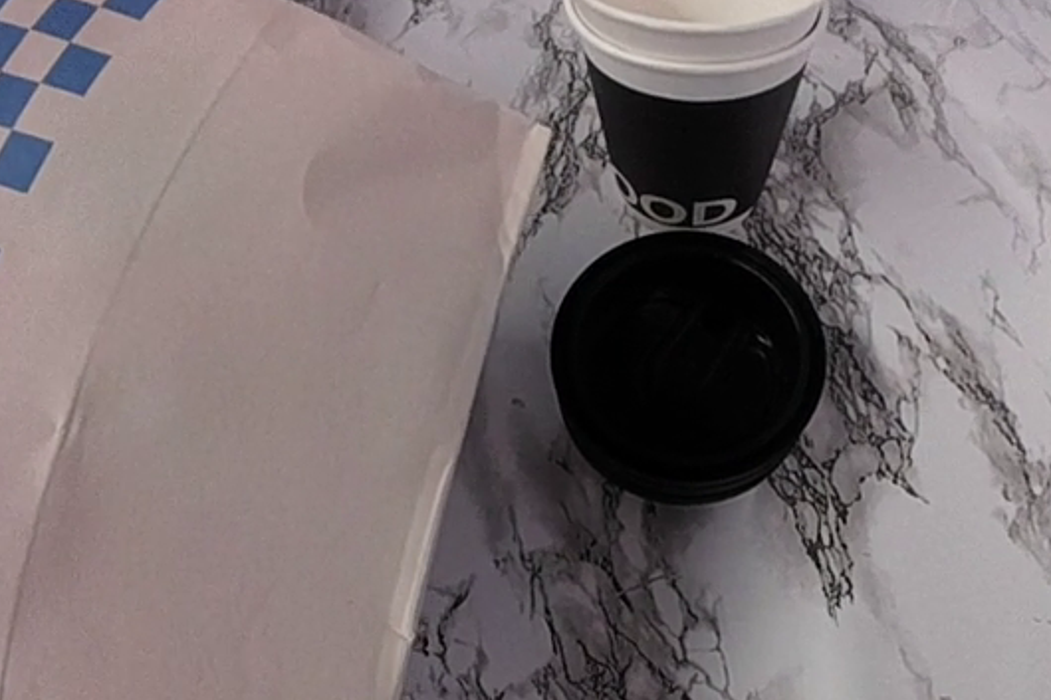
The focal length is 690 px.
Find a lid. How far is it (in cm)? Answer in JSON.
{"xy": [687, 338], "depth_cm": 23.6}
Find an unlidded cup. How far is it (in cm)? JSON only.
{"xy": [695, 129], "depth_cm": 20.8}
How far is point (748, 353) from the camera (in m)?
0.233
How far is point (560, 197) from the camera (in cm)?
29.6
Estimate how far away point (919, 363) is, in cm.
26.1
